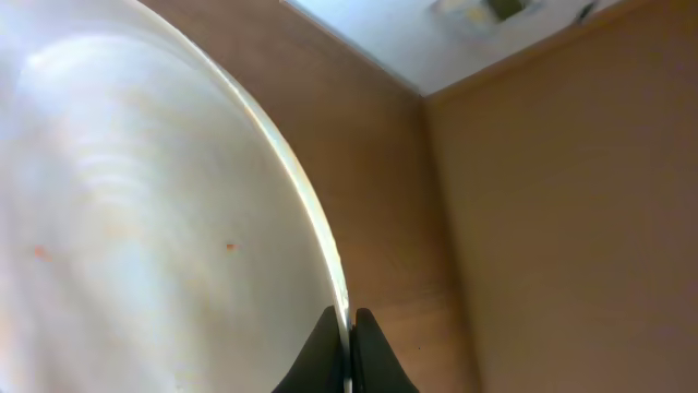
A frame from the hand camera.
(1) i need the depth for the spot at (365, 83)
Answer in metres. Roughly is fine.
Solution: 0.60 m
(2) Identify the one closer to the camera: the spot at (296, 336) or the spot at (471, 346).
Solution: The spot at (296, 336)
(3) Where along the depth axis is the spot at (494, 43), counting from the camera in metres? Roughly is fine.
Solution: 0.63 m
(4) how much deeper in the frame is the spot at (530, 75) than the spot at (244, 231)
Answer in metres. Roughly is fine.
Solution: 0.51 m
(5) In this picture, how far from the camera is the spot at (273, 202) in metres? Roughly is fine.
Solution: 0.11 m
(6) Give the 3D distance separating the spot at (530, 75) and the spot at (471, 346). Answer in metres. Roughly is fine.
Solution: 0.49 m
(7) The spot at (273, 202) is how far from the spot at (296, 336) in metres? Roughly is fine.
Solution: 0.04 m
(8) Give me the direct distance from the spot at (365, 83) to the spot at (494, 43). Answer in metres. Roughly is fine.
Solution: 0.25 m
